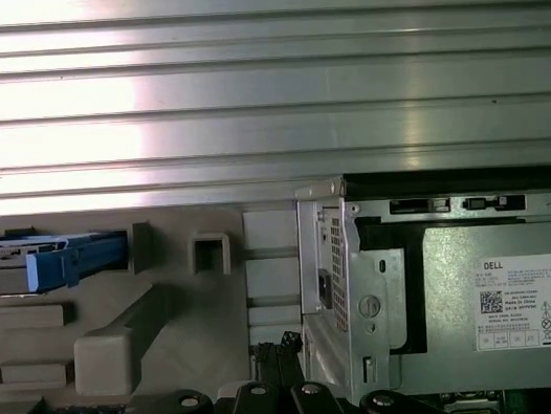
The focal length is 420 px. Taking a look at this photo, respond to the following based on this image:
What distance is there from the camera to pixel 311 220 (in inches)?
13.26

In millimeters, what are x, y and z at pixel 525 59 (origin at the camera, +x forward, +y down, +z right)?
(361, -126, 213)

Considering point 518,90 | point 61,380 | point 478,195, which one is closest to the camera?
point 478,195

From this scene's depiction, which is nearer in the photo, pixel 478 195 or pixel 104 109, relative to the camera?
pixel 478 195

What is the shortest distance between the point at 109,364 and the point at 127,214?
6.36 inches

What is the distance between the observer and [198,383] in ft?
1.103

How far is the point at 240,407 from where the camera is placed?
0.103m

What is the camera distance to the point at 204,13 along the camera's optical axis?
341 millimetres

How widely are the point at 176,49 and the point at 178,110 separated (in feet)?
0.168

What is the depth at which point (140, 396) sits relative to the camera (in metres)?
0.332

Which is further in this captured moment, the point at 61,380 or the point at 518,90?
the point at 518,90

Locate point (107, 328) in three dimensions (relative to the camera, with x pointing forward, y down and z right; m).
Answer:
(0.211, 0.063, -0.088)

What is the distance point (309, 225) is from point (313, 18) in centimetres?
17.5

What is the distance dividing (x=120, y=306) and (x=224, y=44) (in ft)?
0.763

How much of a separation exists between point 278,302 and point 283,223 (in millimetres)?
65

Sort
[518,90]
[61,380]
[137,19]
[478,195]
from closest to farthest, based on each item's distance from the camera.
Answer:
[478,195] < [61,380] < [137,19] < [518,90]

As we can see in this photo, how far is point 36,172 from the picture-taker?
1.091ft

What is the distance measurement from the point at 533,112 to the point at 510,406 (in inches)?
9.53

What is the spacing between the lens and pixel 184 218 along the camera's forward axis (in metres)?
0.337

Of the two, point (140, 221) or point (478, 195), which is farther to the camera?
point (140, 221)

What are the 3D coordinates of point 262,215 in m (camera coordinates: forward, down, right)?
(0.345, 0.007, -0.011)

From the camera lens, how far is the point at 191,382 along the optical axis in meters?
0.336

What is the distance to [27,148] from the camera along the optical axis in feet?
1.088
